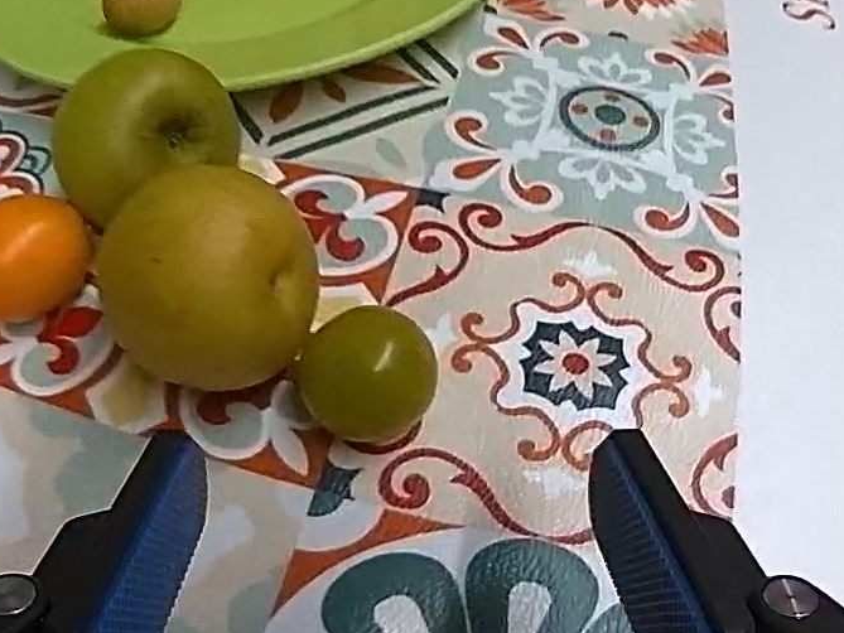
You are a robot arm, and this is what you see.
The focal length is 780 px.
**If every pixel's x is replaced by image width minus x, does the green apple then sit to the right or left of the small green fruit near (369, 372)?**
right

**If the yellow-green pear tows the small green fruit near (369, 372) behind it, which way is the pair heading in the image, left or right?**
left

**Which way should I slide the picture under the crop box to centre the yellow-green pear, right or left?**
right

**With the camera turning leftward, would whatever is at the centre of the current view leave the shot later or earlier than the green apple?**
earlier

